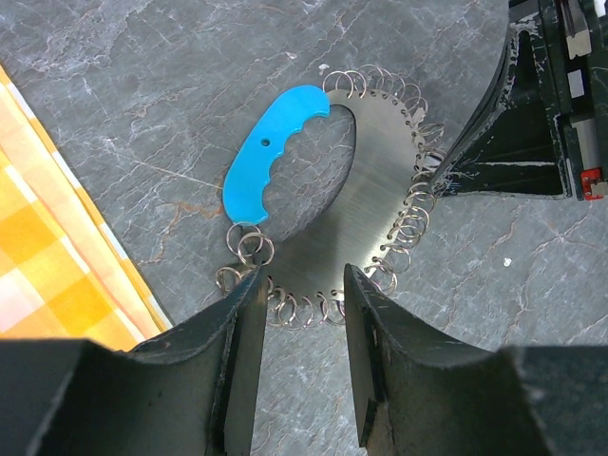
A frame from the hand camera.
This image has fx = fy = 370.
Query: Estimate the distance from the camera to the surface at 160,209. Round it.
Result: 24 centimetres from the camera.
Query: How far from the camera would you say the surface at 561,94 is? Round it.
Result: Somewhere near 16 centimetres.
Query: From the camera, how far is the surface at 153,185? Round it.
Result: Estimated at 24 centimetres.
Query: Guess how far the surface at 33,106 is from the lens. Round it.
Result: The camera is 23 centimetres from the surface at 33,106.
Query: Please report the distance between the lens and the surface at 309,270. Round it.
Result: Close to 25 centimetres.
